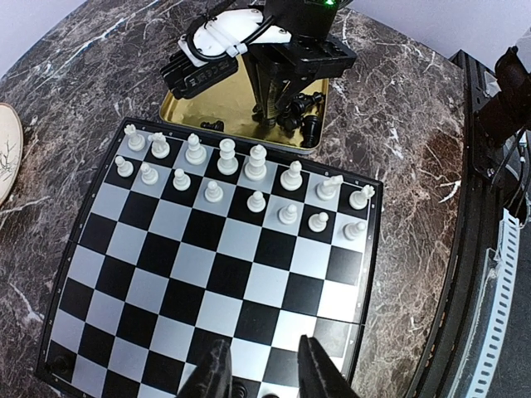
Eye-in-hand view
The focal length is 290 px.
How distant is the bird-painted plate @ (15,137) from the gripper fingertips, in mm? A rough figure will do. 366 mm
Relative to the fingertips, is the yellow tray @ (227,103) or the board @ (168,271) nearer? the board
